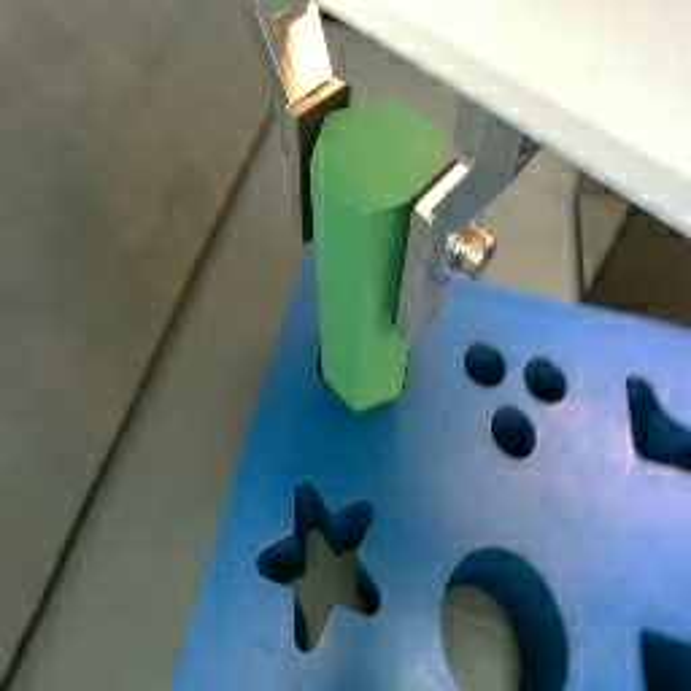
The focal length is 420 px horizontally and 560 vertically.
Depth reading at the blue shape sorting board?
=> 0.172 m
